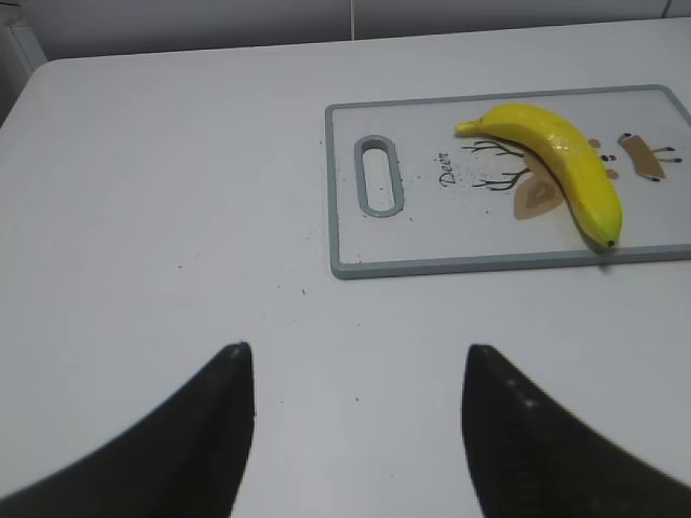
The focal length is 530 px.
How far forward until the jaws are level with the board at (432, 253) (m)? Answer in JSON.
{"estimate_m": 0.295}
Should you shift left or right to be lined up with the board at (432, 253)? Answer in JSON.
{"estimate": "right"}
